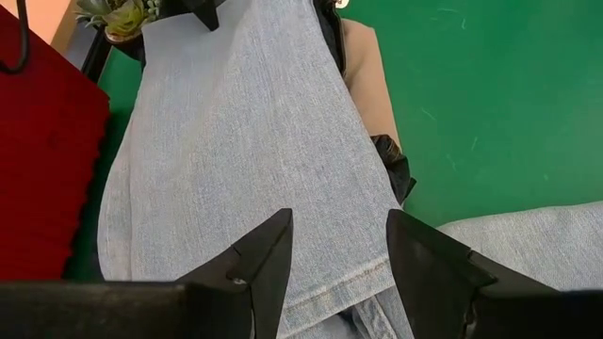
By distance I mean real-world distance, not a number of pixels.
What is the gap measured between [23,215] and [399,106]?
14.96 inches

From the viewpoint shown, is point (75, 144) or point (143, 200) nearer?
point (143, 200)

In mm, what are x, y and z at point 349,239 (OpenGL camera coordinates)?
(28, -42, -190)

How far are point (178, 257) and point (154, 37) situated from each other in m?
0.238

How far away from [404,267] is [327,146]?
0.140 meters

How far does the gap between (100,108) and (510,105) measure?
1.579ft

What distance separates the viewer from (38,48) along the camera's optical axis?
329mm

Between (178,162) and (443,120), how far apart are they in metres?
0.246

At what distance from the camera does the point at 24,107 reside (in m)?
0.301

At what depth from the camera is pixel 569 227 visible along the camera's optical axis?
207mm

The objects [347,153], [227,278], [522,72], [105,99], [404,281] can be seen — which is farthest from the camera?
[105,99]

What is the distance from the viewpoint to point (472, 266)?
0.064 meters

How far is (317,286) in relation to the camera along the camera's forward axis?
0.186 metres

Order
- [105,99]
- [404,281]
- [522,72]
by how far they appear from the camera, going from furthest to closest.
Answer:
1. [105,99]
2. [522,72]
3. [404,281]

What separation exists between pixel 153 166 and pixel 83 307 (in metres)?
0.251

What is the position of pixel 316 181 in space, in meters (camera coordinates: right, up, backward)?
(0.008, -0.006, -0.212)

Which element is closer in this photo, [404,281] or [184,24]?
[404,281]

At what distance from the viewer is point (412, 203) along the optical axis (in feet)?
0.869

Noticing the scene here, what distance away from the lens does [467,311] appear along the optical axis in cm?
5.8

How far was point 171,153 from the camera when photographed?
26.1 centimetres

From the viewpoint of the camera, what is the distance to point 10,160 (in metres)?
0.281

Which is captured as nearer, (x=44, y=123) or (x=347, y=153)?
(x=347, y=153)

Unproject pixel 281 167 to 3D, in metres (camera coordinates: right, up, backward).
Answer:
(-0.017, 0.004, -0.223)
